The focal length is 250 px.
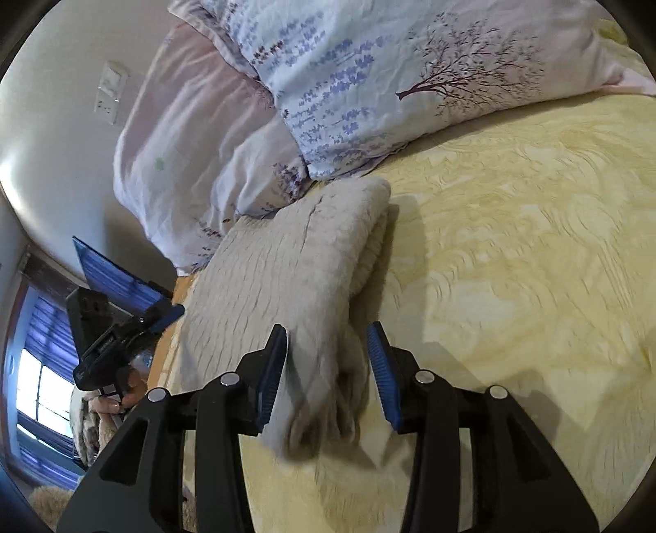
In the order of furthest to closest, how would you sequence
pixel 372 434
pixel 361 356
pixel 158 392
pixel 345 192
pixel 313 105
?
pixel 313 105
pixel 345 192
pixel 361 356
pixel 372 434
pixel 158 392

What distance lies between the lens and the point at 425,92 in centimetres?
16.0

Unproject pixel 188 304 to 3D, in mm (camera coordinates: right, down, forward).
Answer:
(-318, 87, 508)

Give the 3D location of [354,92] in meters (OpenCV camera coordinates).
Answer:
(0.023, -0.155, 0.186)

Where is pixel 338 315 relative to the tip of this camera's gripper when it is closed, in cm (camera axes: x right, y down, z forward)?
(0.4, -1.0, 0.3)

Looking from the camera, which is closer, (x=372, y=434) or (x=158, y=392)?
(x=158, y=392)

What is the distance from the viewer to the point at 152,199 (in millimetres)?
363

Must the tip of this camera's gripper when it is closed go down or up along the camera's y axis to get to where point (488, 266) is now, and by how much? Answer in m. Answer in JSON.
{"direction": "up", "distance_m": 0.037}

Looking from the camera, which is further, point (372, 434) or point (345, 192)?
point (345, 192)

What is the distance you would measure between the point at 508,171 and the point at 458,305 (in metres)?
0.11

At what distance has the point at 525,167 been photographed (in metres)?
0.13

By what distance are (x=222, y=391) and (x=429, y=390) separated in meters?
0.07

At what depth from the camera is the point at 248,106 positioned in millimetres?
267

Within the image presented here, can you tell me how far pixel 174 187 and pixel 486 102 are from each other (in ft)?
1.42

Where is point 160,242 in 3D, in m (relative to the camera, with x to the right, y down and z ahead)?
(-0.383, -0.055, 0.482)

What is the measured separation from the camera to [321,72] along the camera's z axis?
0.597 ft

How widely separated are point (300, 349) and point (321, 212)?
0.10m

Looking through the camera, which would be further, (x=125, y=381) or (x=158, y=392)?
(x=125, y=381)

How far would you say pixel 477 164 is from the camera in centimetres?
16.2

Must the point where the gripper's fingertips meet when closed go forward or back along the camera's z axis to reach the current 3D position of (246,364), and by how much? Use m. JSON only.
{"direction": "back", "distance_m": 0.041}

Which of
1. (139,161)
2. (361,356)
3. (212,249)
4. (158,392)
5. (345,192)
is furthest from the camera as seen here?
(212,249)

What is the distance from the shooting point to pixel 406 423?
0.06 m

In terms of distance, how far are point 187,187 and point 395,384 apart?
1.335 feet

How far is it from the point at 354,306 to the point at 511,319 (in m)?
0.11

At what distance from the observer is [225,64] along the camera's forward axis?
0.738 feet

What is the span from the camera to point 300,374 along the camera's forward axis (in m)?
0.12

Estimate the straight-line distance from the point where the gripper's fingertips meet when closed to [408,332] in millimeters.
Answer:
48
